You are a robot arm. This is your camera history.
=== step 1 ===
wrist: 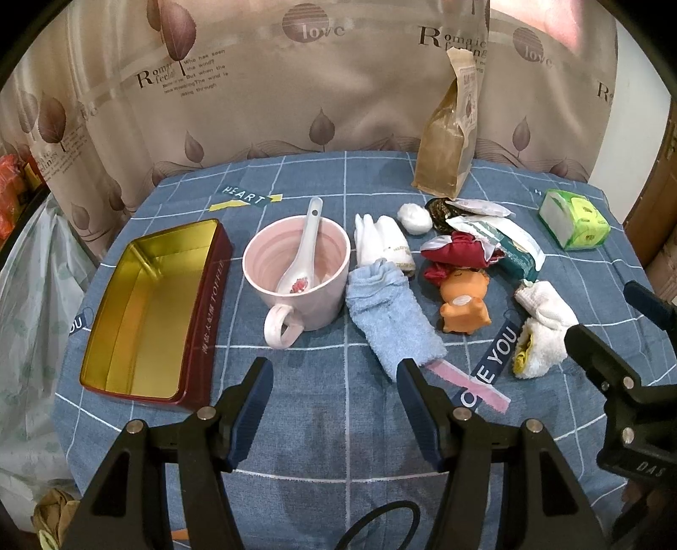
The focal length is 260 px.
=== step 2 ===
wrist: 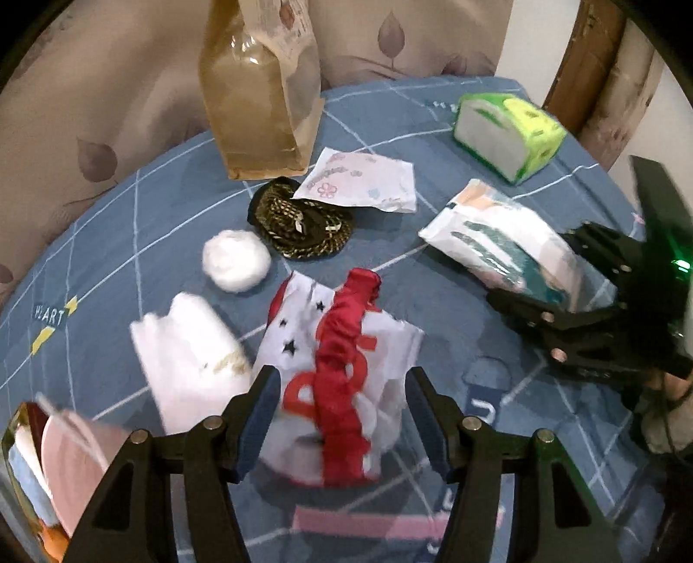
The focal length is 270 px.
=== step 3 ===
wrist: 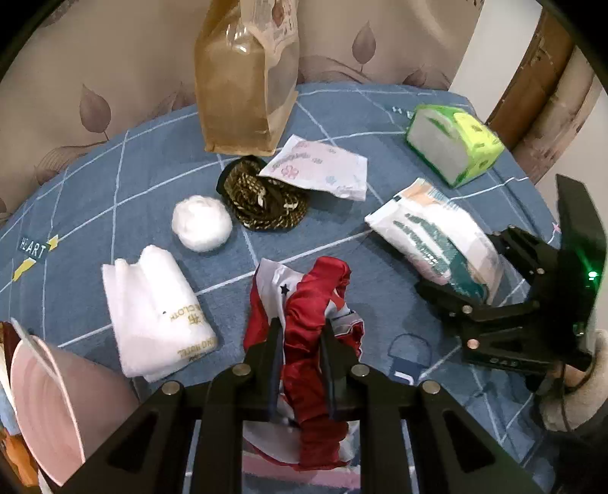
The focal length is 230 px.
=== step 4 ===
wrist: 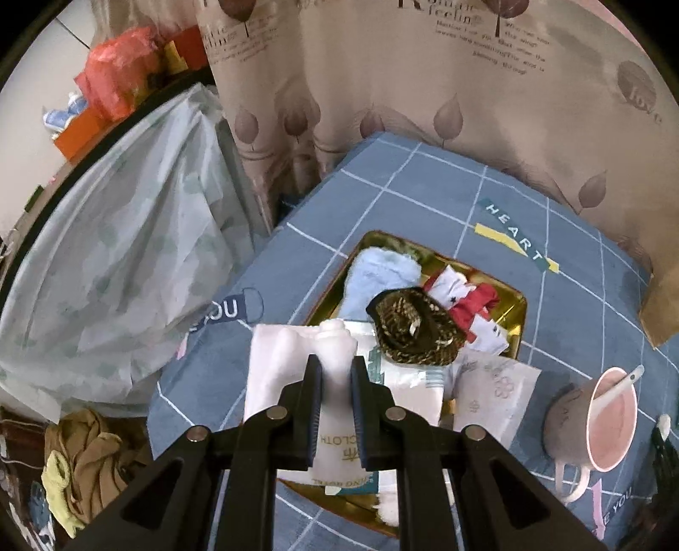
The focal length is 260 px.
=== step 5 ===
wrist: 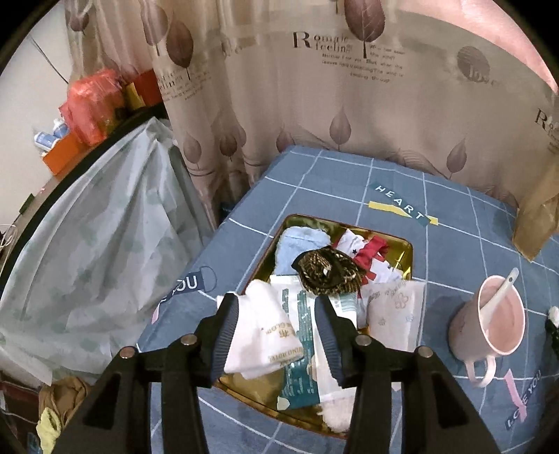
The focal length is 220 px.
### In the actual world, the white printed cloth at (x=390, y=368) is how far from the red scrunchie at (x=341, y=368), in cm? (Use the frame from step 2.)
approx. 2.7 centimeters

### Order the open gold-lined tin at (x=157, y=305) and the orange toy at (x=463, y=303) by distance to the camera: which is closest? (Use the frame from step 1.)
the orange toy

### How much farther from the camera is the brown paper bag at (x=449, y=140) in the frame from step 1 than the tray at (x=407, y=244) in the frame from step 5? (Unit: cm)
6.3 centimeters

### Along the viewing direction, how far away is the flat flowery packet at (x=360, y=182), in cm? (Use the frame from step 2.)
approx. 17.7 centimeters

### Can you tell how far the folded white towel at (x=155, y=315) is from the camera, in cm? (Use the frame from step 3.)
approx. 12.4 centimeters

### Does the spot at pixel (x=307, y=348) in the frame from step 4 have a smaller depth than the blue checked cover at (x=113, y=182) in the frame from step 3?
yes

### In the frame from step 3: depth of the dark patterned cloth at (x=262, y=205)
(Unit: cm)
approx. 17.6 centimeters

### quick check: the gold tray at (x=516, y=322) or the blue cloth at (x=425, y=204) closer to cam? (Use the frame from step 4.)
the gold tray

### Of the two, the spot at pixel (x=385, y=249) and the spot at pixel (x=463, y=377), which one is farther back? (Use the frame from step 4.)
the spot at pixel (x=385, y=249)

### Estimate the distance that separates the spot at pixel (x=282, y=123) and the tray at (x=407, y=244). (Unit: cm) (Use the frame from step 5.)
approx. 41.8 centimeters

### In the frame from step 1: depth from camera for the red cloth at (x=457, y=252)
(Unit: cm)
approx. 20.8 centimeters

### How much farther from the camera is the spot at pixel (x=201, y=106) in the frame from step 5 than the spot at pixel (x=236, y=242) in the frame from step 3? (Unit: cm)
27.0 centimeters

